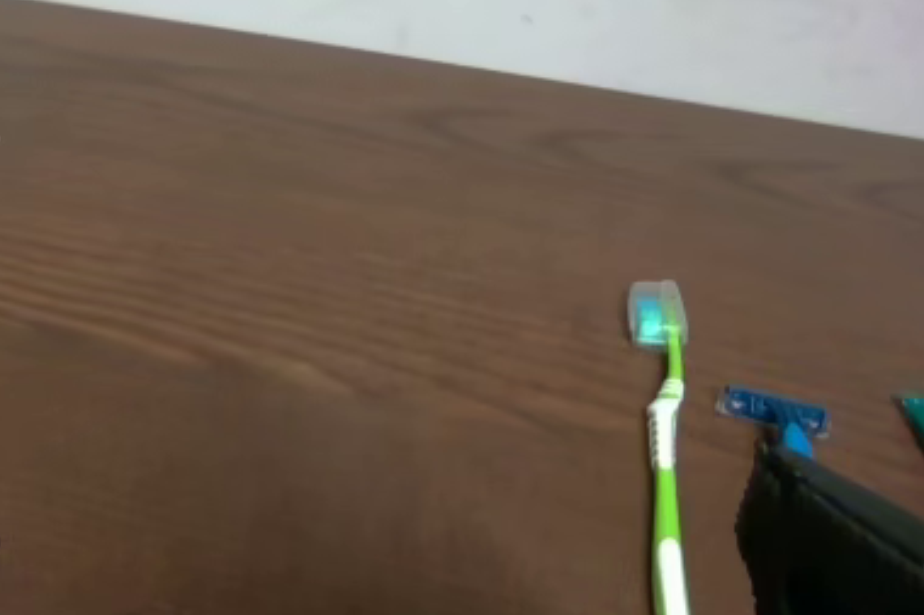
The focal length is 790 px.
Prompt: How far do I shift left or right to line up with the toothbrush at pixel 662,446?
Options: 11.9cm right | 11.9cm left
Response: 11.9cm right

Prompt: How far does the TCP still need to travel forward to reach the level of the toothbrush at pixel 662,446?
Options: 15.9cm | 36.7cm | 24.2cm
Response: 15.9cm

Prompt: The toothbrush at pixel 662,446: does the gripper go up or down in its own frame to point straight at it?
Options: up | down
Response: down

